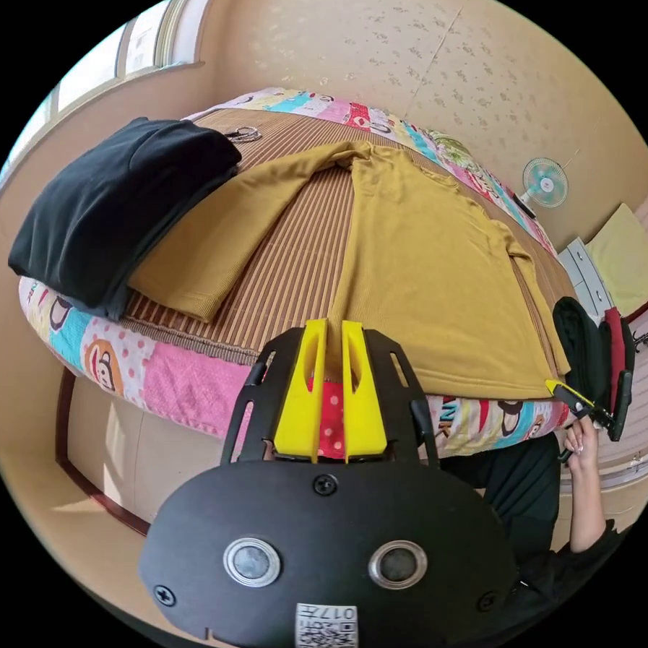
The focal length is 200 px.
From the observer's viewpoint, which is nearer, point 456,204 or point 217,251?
point 217,251

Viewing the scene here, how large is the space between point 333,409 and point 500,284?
1.367 feet

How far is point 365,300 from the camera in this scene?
213mm

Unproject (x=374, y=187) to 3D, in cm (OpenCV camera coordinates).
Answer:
(9.1, -25.5, 32.3)

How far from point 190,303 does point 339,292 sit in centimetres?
15.0

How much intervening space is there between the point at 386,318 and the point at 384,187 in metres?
0.292

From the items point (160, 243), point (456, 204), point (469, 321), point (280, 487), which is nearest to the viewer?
point (280, 487)

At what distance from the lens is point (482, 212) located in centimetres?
44.5

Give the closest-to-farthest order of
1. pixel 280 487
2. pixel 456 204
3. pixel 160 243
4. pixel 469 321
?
pixel 280 487
pixel 160 243
pixel 469 321
pixel 456 204

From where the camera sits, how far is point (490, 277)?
1.035ft

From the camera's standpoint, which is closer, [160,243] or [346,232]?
[160,243]

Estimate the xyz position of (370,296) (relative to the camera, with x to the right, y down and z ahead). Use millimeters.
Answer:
(51, -30, 217)

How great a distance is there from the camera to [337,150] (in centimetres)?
32.7

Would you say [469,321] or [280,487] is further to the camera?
[469,321]

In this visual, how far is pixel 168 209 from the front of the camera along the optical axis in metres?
0.193

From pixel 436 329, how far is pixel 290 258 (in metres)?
0.197

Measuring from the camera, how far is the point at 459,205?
40.6 centimetres

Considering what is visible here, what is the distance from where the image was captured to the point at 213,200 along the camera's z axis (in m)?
0.232

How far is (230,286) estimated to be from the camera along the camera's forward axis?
0.199 meters

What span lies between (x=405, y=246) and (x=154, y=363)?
0.347 metres

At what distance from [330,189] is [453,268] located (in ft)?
0.827

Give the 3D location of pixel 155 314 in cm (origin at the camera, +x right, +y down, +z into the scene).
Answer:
(-18.3, -1.1, 17.8)

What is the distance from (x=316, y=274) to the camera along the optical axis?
0.771ft
